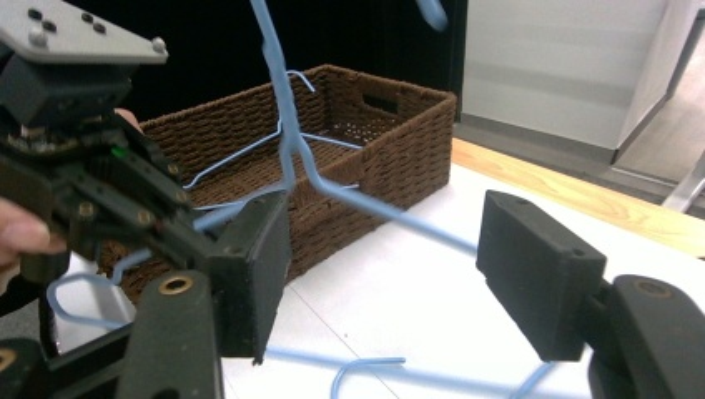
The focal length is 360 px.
**Question:** The brown wicker basket at pixel <391, 157> is how far from the camera?
A) 25.6 cm
B) 38.4 cm
**Answer:** B

**Question:** How far into the scene is the surface at <458, 115>, counting from the camera?
A) 195.1 cm
B) 128.9 cm
**Answer:** A

**Question:** Find the distance between the surface at <473, 188> and the camera.
A) 46.5 cm
B) 77.2 cm
**Answer:** A

**Question:** Check: the surface at <459, 90> nearer than 300 cm to camera?
A) No
B) Yes
**Answer:** B

**Question:** i need the depth for the surface at <235, 328>
A) 7.4 cm
B) 5.2 cm
**Answer:** A

**Question:** Depth of the surface at <83, 338> from the viewer?
A) 34.0 cm
B) 19.0 cm
**Answer:** A

